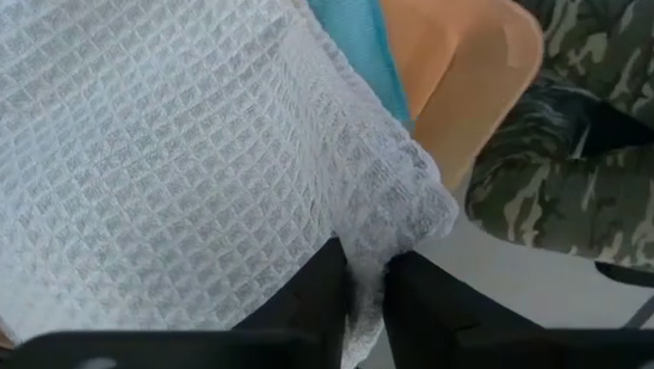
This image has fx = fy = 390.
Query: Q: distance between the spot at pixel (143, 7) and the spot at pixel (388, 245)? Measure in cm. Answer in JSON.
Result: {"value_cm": 13.4}
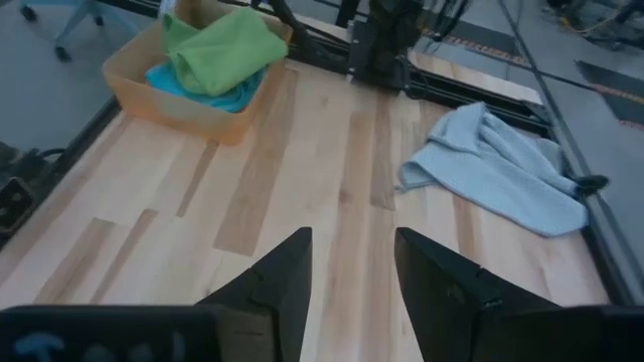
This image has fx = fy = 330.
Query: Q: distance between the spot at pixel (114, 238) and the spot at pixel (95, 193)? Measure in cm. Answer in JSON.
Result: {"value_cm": 6.5}
